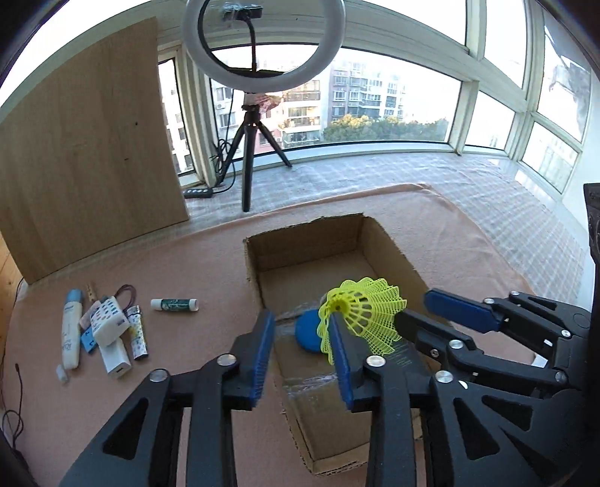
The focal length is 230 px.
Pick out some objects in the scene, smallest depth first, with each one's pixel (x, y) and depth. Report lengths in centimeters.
1. blue round object: [306, 324], 24.2 cm
2. patterned cylindrical tube: [133, 314], 25.1 cm
3. green glue stick: [167, 305], 25.9 cm
4. cardboard box: [291, 269], 31.1 cm
5. black tripod: [252, 122], 36.5 cm
6. black power strip: [207, 193], 44.8 cm

